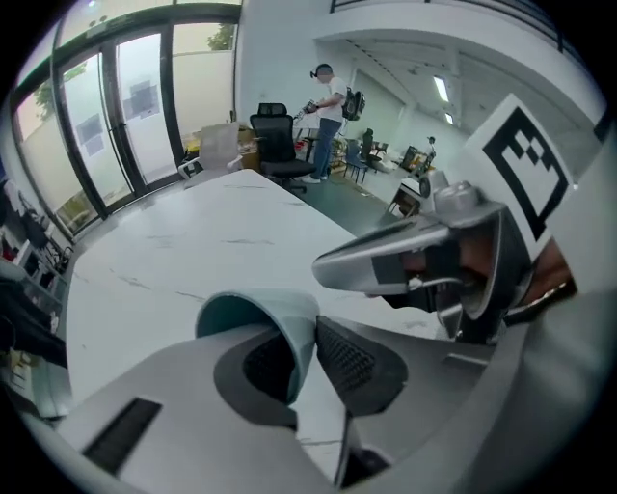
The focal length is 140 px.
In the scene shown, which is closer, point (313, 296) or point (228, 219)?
point (313, 296)

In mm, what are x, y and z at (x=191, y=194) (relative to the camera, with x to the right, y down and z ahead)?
(-347, -154, 357)

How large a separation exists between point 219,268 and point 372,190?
3035mm

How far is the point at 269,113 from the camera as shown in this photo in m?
1.296

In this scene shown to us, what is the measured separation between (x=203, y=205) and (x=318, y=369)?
423mm

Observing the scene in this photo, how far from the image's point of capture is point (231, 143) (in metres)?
1.152

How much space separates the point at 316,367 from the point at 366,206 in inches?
90.51

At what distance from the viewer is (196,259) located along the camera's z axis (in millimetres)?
228

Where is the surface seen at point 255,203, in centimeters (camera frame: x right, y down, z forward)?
(-13.1, -10.9, 35.4)

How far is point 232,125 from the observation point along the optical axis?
3.614 feet

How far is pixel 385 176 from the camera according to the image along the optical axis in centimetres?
338.4

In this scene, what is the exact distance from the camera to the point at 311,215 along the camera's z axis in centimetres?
34.7

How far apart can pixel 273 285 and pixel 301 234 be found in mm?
122

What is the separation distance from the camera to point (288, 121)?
1.412m

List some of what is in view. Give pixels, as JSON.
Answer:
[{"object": "pale teal cup", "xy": [274, 310]}]

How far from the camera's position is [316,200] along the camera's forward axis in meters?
2.028

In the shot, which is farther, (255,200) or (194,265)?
(255,200)

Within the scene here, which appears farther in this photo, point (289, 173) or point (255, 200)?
point (289, 173)
